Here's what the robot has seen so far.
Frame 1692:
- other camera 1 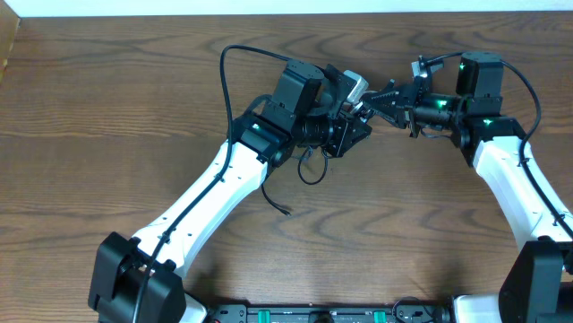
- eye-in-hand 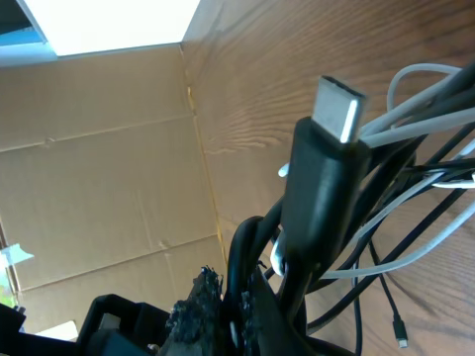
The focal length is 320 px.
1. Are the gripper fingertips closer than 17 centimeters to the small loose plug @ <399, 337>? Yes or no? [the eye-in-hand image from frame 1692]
no
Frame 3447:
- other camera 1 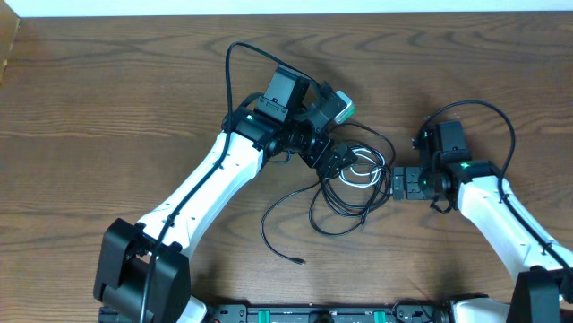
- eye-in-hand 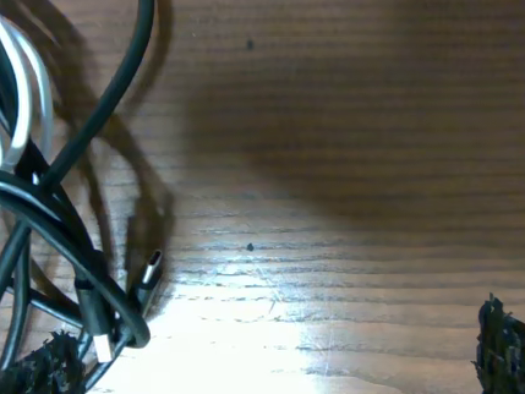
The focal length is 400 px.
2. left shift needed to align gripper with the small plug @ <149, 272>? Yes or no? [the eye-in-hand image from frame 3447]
yes
